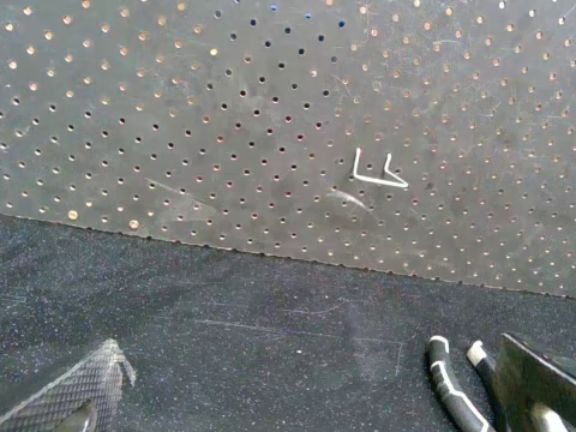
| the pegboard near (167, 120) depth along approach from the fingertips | 236 millimetres |
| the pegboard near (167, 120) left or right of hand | Left |
